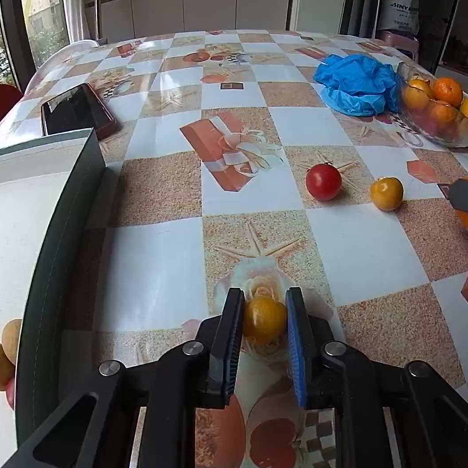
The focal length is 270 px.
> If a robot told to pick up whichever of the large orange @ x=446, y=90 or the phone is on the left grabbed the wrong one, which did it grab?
The large orange.
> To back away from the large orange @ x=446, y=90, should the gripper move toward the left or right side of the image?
Left.
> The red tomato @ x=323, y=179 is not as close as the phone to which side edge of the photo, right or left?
Left.
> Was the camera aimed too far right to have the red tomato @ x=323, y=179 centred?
No.
